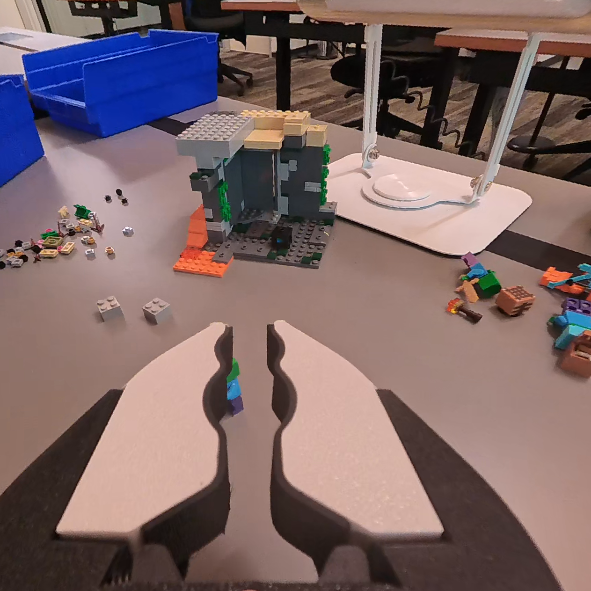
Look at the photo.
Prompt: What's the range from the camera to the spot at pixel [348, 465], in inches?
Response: Around 2.9 inches.

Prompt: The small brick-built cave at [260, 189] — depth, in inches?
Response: Around 15.9 inches.

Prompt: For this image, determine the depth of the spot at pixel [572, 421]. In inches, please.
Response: Around 9.1 inches.

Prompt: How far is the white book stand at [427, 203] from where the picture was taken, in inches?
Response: Around 17.0 inches.

